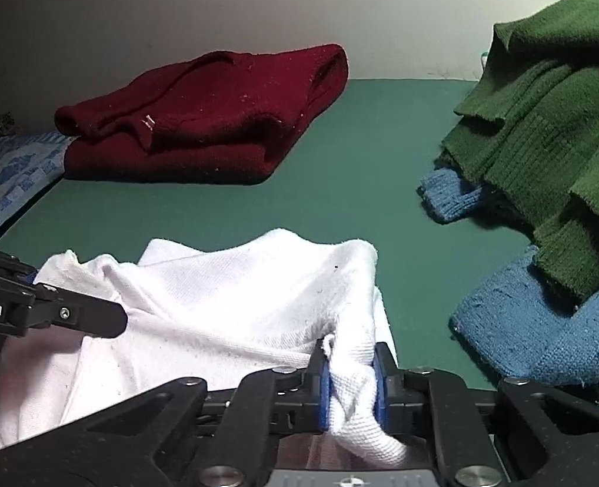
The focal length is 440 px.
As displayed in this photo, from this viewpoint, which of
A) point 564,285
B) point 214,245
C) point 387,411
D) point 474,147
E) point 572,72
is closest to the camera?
point 387,411

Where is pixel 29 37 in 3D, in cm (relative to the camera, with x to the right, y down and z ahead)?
(-54.2, -39.4, 67.2)

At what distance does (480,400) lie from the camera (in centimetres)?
8.2

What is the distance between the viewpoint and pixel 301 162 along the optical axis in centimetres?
34.9

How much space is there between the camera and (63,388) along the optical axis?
18.0cm

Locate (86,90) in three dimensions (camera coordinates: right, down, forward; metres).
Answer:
(-0.390, -0.270, 0.691)

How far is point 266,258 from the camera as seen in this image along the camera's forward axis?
0.704ft

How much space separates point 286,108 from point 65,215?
0.825ft

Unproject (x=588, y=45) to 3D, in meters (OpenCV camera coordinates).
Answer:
(0.156, -0.112, 0.187)

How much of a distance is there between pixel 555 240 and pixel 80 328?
21.6 centimetres

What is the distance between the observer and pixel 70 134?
45.8cm

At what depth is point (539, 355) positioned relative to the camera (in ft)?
0.51

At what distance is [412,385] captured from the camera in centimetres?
9.4

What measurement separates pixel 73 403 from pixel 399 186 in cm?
23.8

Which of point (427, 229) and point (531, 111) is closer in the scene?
point (531, 111)

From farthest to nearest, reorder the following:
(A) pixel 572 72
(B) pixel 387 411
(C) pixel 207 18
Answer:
(C) pixel 207 18, (A) pixel 572 72, (B) pixel 387 411

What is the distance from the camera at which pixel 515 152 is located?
21.7 centimetres

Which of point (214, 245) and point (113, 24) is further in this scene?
point (113, 24)

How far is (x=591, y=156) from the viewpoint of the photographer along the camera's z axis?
19.5cm

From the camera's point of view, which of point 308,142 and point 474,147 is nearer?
point 474,147

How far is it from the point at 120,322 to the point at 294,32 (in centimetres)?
39.8

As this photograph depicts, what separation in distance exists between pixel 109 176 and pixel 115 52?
309 mm
